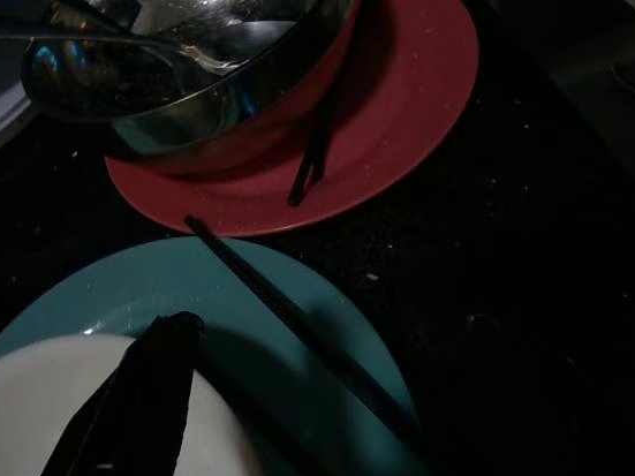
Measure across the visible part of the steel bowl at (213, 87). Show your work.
Physical span ≈ 14.0 cm
Endpoints: (24, 87), (329, 87)
Span in pixels = 329 - 24 = 305 px
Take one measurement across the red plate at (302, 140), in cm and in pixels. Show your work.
Physical span ≈ 17.7 cm
Endpoints: (163, 224), (475, 36)
Span in pixels = √((475 - 163)² + (224 - 36)²) = 364 px
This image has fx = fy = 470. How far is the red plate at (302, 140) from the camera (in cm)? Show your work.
Depth = focal length · physical span / span in pixels = 470 · 17.7 / 364 = 22.9 cm
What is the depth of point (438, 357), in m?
0.173
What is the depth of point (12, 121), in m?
0.314
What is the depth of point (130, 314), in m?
0.207
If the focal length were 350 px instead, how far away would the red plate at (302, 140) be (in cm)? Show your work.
Depth = focal length · physical span / span in pixels = 350 · 17.7 / 364 = 17.0 cm
